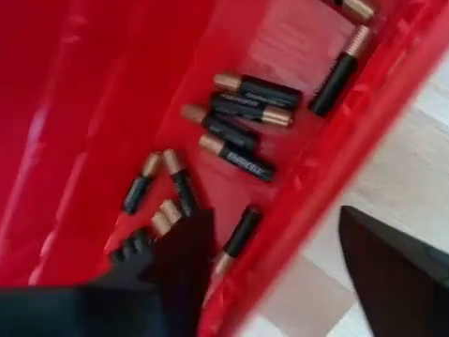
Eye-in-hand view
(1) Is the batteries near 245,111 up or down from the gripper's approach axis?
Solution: up
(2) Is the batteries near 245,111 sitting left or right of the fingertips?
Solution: left
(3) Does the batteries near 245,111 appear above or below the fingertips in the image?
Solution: above
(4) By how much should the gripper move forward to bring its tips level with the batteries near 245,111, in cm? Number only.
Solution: 6
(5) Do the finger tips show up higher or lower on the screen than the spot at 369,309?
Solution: higher
